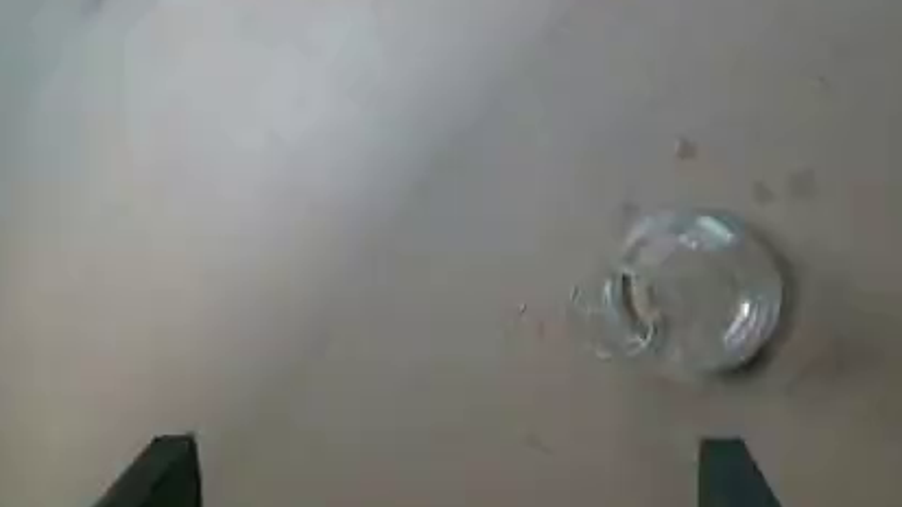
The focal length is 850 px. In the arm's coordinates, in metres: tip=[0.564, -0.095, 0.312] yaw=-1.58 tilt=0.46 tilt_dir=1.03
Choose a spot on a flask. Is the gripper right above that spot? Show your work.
Flask: pixel (686, 289)
Spot straight below the gripper: (723, 312)
Error right in the image ≈ -0.018 m
Error up in the image ≈ 0.012 m
Image right, in the arm's axes = (cos(yaw), sin(yaw)) = (cos(-1.58), sin(-1.58)) = (-0.009, -1.000)
Image up, in the arm's axes = (-sin(yaw), cos(yaw)) = (1.000, -0.009)
Move = error right × image right + error up × image up = -0.018 × (-0.009, -1.000) + 0.012 × (1.000, -0.009) = (0.012, 0.018) m
New position = tip + move = (0.564, -0.095) + (0.012, 0.018) = (0.576, -0.077) m
Distance to move = √(0.012² + 0.018²) = 0.022 m
Lined up (within 0.02 m)? 0.022 ≥ 0.02, so no
